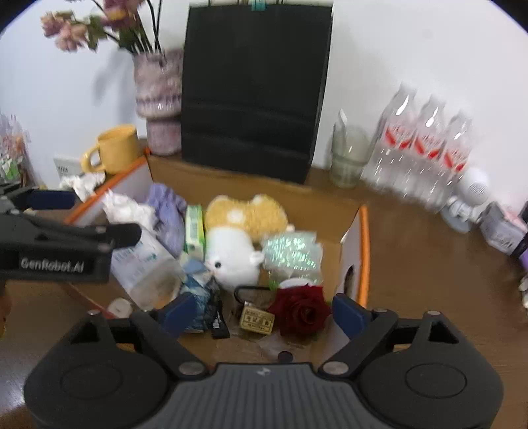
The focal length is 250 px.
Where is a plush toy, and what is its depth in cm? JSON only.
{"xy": [263, 218], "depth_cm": 28.9}
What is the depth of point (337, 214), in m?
0.310
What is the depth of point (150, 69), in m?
0.356
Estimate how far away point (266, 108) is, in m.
0.367
